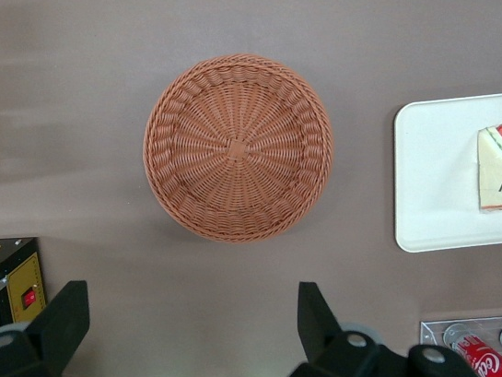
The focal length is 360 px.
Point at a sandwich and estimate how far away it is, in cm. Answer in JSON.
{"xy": [496, 169], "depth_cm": 61.6}
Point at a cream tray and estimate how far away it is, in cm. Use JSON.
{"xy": [441, 178], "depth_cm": 61.8}
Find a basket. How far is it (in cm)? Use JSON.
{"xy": [238, 148], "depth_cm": 59.3}
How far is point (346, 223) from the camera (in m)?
0.634
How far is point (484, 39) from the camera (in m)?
0.577
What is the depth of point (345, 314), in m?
0.667
